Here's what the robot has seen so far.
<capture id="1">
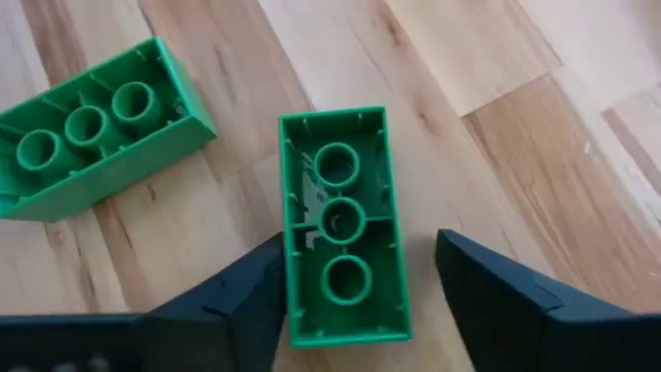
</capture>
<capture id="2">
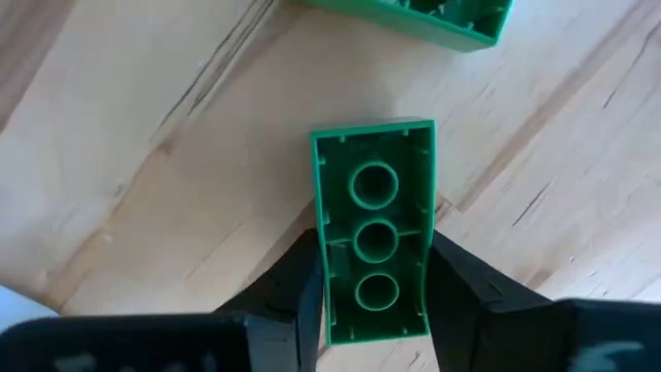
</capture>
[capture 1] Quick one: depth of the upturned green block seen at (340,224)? Roughly 4.0 inches.
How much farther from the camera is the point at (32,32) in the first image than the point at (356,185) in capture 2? 1.7 inches.
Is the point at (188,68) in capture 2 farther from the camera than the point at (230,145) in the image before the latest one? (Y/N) N.
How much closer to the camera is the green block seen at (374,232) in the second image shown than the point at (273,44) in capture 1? 1.2 inches.
